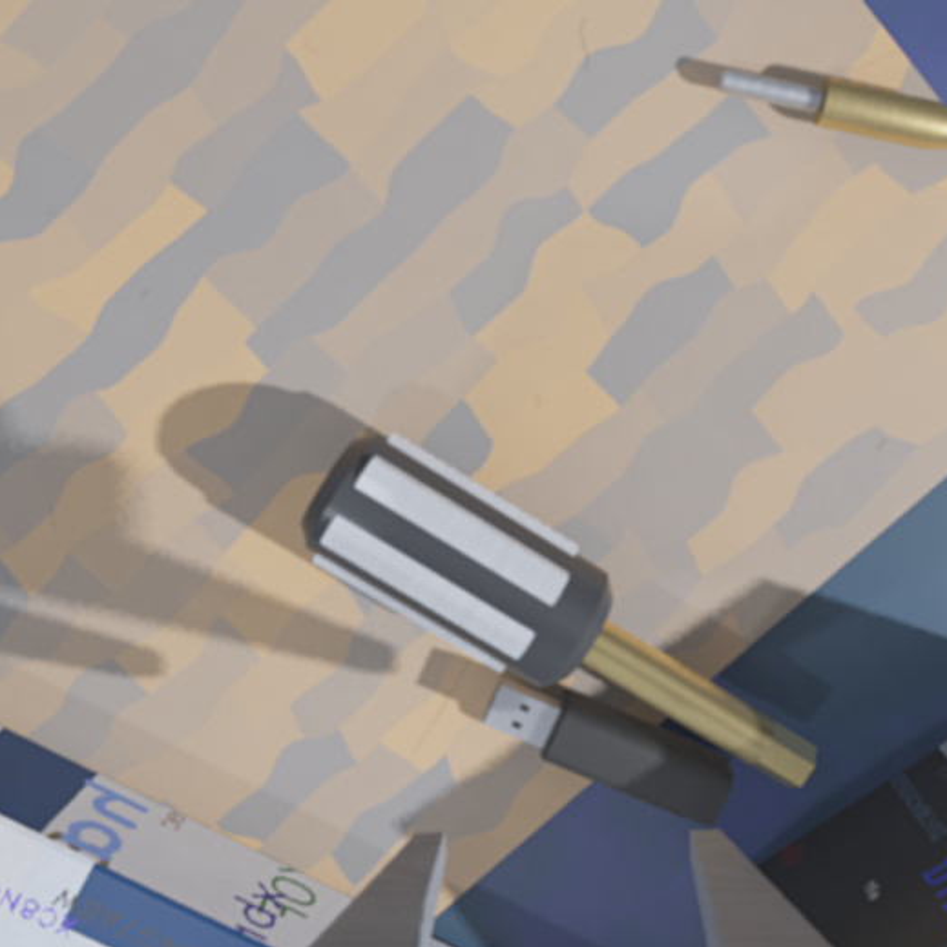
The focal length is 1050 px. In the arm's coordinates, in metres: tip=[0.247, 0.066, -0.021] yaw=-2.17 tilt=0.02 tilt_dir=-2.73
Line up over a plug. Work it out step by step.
Plug: at (615, 750)
Going straight down, the gripper lands at: (565, 767)
Offset right in the image ≈ 0.009 m
Offset up in the image ≈ 0.003 m
Image right, in the arm's axes = (cos(yaw), sin(yaw)) = (cos(-2.17), sin(-2.17)) = (-0.564, -0.826)
Image up, in the arm's axes = (-sin(yaw), cos(yaw)) = (0.826, -0.564)
Move = offset right * image right + offset up * image up = 0.009 * (-0.564, -0.826) + 0.003 * (0.826, -0.564) = (-0.003, -0.009) m
New position = tip + move = (0.247, 0.066) + (-0.003, -0.009) = (0.244, 0.057) m
Distance to move = sqrt((-0.003)^2 + (-0.009)^2) = 0.009 m
Lined up already (within 0.02 m)? 0.009 < 0.02, so yes
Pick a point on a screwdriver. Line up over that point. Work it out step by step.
Screwdriver: at (511, 592)
Going straight down, the gripper lands at: (565, 767)
Offset right in the image ≈ -0.009 m
Offset up in the image ≈ 0.036 m
Image right, in the arm's axes = (cos(yaw), sin(yaw)) = (cos(-2.17), sin(-2.17)) = (-0.564, -0.826)
Image up, in the arm's axes = (-sin(yaw), cos(yaw)) = (0.826, -0.564)
Move = offset right * image right + offset up * image up = -0.009 * (-0.564, -0.826) + 0.036 * (0.826, -0.564) = (0.035, -0.013) m
New position = tip + move = (0.247, 0.066) + (0.035, -0.013) = (0.282, 0.053) m
Distance to move = sqrt(0.035^2 + (-0.013)^2) = 0.037 m
Lined up already (within 0.02 m)? 0.037 >= 0.02, so no
